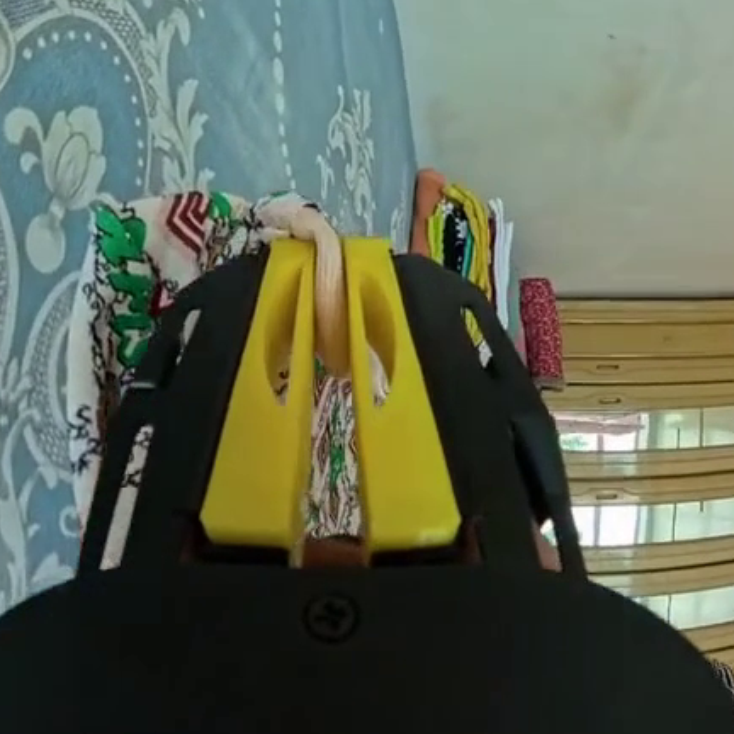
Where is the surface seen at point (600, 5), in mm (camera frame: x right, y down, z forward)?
(522, -723, 747)

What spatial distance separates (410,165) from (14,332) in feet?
3.869

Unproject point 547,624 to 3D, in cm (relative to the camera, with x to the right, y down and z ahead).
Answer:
(2.3, 3.3, 5.5)

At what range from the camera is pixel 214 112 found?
0.266m

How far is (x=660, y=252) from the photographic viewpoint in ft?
5.951

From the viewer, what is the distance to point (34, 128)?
138 millimetres

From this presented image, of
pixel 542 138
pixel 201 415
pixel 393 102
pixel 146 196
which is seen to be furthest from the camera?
pixel 542 138

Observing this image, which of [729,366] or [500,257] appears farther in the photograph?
[729,366]

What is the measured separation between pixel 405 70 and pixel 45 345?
111.8 centimetres

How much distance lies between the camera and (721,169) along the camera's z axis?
1.222 m

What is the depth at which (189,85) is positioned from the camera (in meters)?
0.234

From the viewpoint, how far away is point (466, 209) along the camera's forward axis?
1233 mm

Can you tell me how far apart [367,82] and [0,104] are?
0.654 metres

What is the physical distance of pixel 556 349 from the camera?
1.729 metres

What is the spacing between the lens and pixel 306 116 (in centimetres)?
42.4

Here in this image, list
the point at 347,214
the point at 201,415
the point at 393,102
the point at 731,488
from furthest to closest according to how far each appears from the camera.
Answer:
the point at 731,488 > the point at 393,102 > the point at 347,214 > the point at 201,415

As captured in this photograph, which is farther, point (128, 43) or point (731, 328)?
point (731, 328)

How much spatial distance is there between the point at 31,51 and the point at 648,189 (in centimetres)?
173.2

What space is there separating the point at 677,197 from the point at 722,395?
3.976 feet

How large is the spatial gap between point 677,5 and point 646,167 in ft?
2.070

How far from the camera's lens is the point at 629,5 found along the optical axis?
732 mm

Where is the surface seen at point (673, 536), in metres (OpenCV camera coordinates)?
(1.469, 0.883, 2.030)

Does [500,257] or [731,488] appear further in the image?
[731,488]
